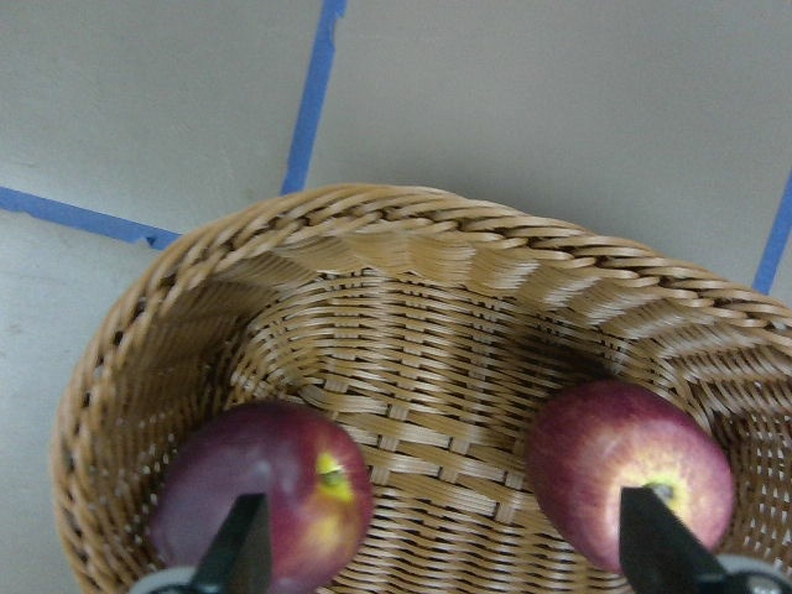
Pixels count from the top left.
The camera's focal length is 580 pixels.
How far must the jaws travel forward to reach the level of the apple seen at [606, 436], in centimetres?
Still 6.7cm.
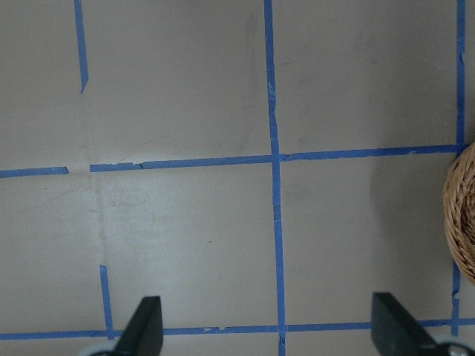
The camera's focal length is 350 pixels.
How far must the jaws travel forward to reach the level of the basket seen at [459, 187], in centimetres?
Still 21.8cm.
